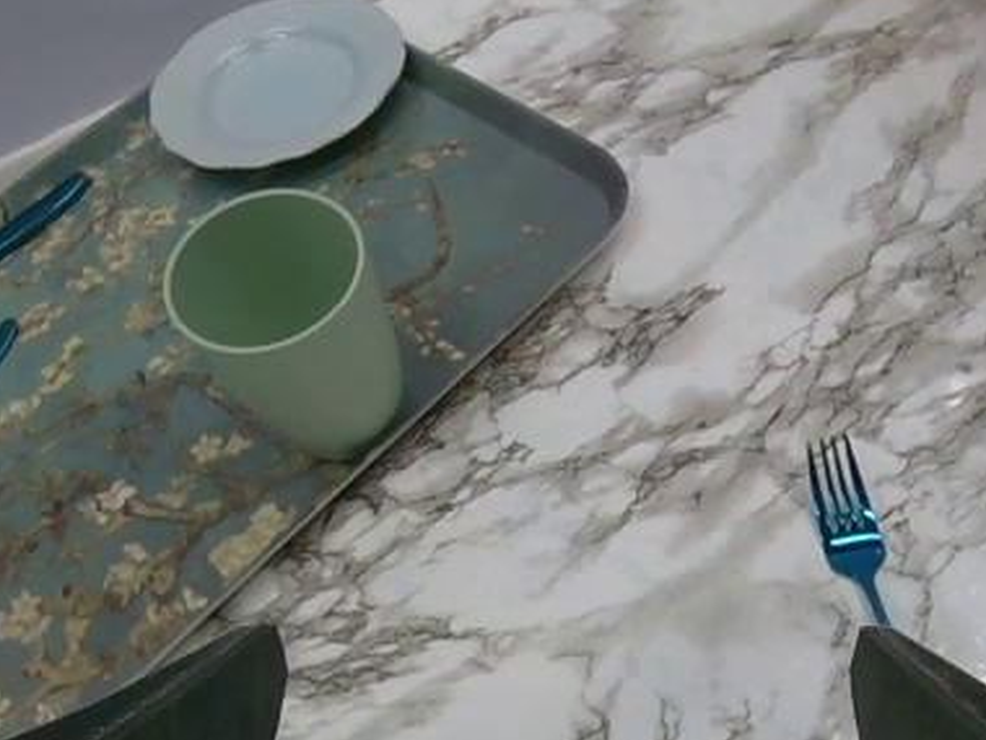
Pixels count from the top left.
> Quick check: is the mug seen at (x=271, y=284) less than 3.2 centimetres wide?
No.
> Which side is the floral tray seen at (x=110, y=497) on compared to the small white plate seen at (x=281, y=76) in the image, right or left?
Left.
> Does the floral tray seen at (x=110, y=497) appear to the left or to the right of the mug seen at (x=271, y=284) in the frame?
Left.
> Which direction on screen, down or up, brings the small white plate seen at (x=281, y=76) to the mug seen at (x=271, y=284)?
Down.
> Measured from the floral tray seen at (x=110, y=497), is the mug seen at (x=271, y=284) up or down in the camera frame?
Up.
